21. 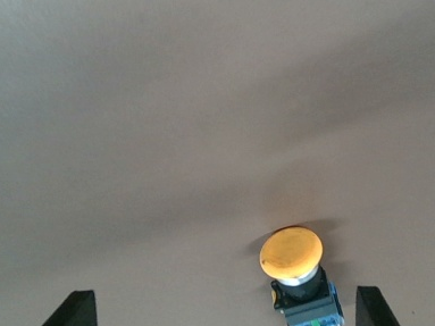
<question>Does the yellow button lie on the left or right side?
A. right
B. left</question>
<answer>A</answer>
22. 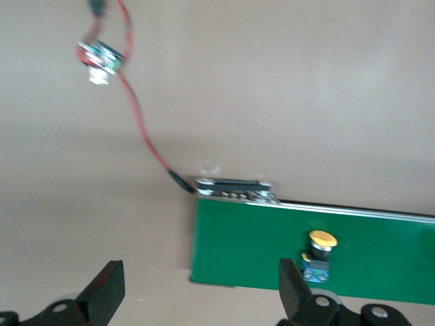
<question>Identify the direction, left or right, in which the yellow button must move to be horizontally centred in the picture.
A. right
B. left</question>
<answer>B</answer>
